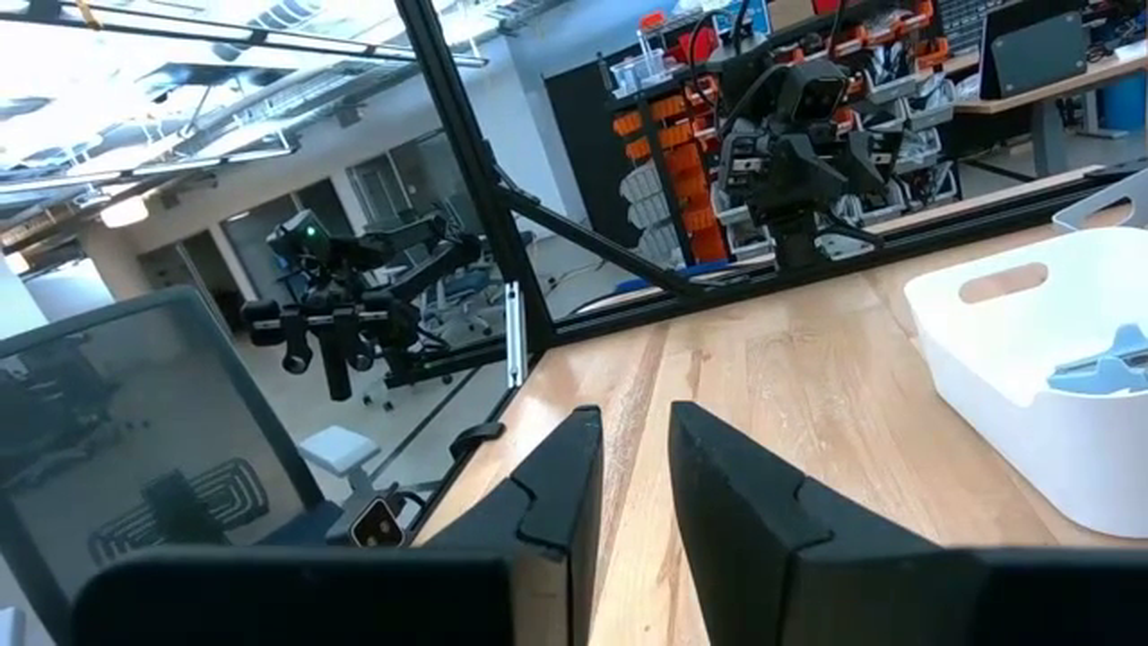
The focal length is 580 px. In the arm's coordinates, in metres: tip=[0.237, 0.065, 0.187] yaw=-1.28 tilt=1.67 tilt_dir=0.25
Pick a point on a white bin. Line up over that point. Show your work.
White bin: pixel (998, 341)
Where the gripper would land: below the image
Gap right in the image ≈ 0.254 m
Gap up in the image ≈ 0.300 m
Image right, in the arm's axes = (cos(yaw), sin(yaw)) = (cos(-1.28), sin(-1.28)) = (0.287, -0.958)
Image up, in the arm's axes = (-sin(yaw), cos(yaw)) = (0.958, 0.287)
Move = gap right · image right + gap up · image up = 0.254 · (0.287, -0.958) + 0.300 · (0.958, 0.287) = (0.360, -0.157) m
New position = tip + move = (0.237, 0.065) + (0.360, -0.157) = (0.597, -0.092) m
Distance to move = √(0.360² + (-0.157)²) = 0.393 m
Already lined up (within 0.02 m)? 0.393 ≥ 0.02, so no
